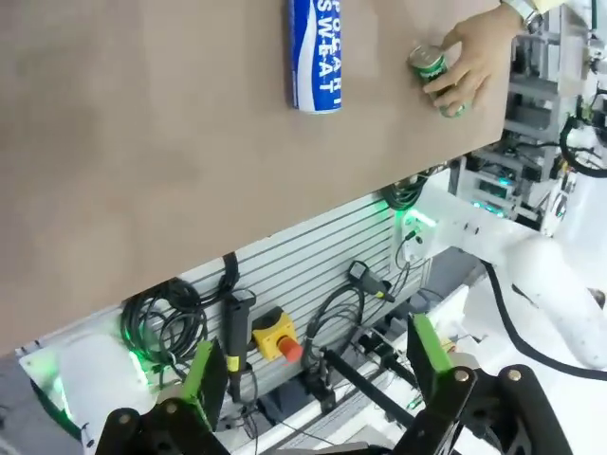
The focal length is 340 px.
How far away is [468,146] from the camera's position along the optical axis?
66.8 cm

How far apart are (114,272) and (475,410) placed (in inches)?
13.40

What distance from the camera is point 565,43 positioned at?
140.0 cm

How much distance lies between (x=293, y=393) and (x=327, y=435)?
0.176m

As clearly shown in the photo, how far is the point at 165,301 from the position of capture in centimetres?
50.5

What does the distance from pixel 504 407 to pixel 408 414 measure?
19.59 inches

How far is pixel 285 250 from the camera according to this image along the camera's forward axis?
25.65 inches

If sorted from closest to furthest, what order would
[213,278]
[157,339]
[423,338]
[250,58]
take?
[423,338], [250,58], [157,339], [213,278]

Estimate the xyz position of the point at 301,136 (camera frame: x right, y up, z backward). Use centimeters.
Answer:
(-0.5, 11.4, -39.9)

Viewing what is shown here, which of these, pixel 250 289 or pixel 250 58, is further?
pixel 250 289

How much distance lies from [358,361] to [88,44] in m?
0.907

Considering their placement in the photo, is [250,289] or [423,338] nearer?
[423,338]

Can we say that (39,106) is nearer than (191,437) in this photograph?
No

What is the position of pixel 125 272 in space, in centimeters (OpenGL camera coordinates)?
(-18.8, -4.1, -32.6)

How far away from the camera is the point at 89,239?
0.289 m

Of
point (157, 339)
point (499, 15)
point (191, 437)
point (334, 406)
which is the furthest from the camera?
point (334, 406)

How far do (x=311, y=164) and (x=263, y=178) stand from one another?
7.0 centimetres

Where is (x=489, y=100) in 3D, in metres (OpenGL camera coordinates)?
(0.416, 0.298, -0.660)

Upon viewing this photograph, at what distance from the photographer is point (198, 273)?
55.2 centimetres

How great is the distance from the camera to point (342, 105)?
41.8 centimetres

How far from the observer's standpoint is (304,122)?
1.291 feet

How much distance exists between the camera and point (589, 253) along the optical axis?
1998 mm

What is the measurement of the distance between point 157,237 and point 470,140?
0.638 m
